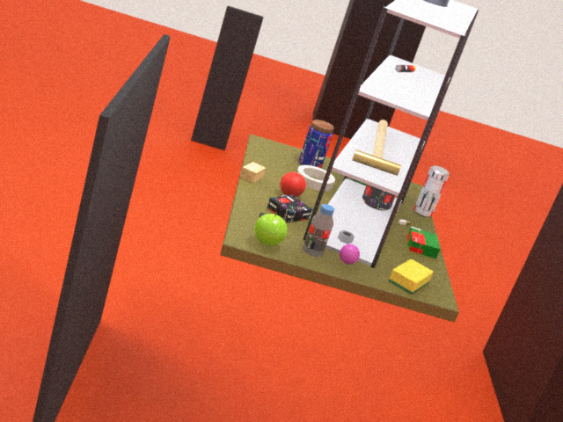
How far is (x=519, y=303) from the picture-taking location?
309.7 centimetres

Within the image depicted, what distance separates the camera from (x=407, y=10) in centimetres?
176.5

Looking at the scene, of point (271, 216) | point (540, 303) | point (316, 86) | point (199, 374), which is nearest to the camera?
point (271, 216)

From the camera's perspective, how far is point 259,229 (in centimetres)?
183.2

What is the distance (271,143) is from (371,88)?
0.649 metres

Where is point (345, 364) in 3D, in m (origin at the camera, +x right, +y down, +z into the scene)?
(0.224, 0.539, 2.965)

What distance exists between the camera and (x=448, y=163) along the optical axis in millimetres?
5364

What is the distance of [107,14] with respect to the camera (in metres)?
6.156

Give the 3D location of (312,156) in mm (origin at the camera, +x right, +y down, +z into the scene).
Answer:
(86, -149, 2333)

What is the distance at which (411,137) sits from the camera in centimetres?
224.2

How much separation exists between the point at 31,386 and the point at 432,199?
48.76 inches

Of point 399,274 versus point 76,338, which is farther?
point 76,338

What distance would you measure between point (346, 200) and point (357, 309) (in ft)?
3.973

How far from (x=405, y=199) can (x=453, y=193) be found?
2606 mm

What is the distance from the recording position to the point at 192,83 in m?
5.284

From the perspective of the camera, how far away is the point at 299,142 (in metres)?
4.893

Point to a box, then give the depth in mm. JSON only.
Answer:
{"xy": [423, 243], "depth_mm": 2054}

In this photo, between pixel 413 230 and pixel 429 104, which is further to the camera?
pixel 413 230
